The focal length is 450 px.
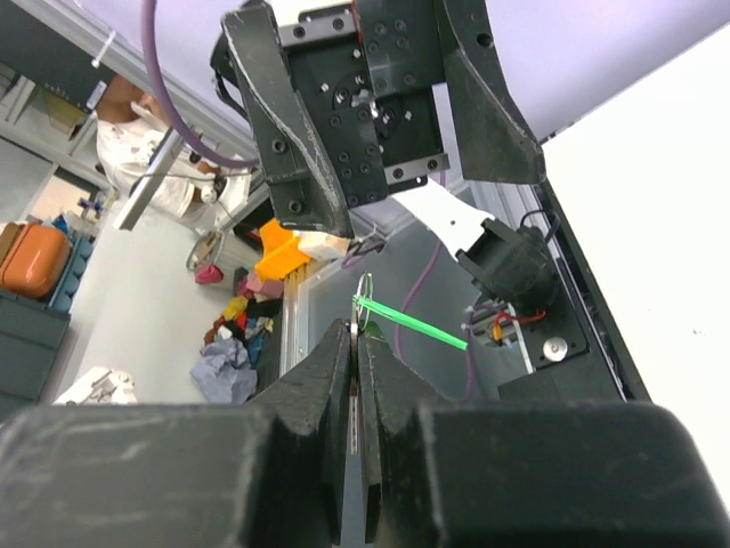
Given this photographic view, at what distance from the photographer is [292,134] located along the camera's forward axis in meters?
0.181

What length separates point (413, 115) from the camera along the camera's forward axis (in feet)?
0.807

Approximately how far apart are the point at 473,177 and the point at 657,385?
0.378m

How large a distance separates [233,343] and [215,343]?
10.3cm

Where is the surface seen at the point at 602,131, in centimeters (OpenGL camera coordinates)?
(34.2, 20.0, -63.4)

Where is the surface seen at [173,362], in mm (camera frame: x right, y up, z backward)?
(-1007, -480, -2387)

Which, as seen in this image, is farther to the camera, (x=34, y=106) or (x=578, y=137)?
(x=34, y=106)

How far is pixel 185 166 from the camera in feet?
4.161

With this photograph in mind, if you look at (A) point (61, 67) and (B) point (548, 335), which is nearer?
(B) point (548, 335)

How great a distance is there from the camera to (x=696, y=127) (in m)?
0.541

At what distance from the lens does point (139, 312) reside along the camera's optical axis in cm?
238.3

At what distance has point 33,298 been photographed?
2012 millimetres

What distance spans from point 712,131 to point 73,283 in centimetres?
250.8

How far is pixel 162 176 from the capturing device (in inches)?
34.52

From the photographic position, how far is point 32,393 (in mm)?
1775

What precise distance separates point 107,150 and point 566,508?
5.308ft

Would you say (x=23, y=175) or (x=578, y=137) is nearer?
(x=578, y=137)
